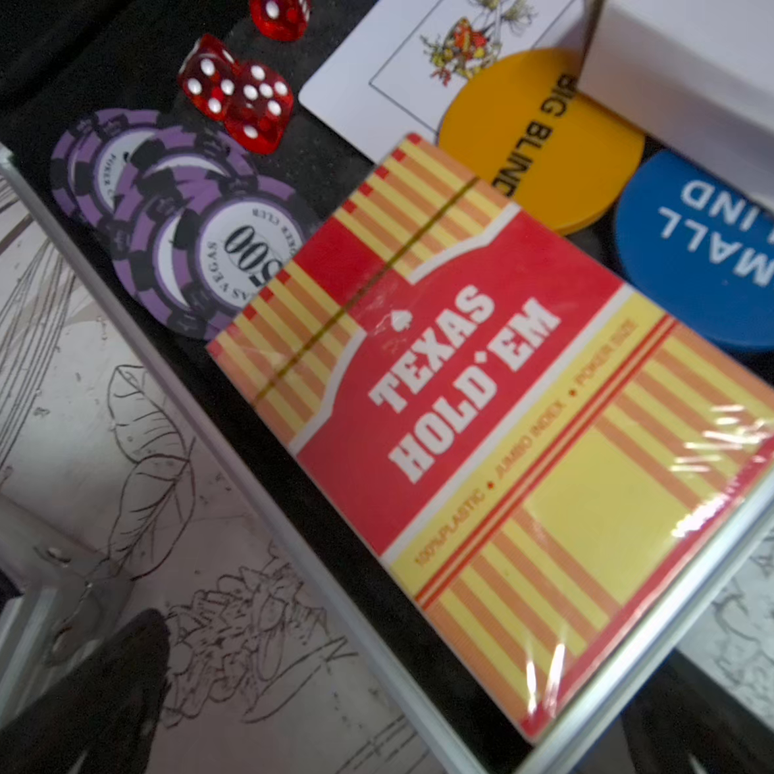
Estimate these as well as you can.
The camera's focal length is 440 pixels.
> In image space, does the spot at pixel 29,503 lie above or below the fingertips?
Above.
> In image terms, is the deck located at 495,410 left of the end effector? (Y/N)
N.
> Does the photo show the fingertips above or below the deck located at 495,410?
Below.
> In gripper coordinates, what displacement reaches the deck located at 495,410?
Right: 1.9 cm, up: 4.8 cm, forward: 0.9 cm.
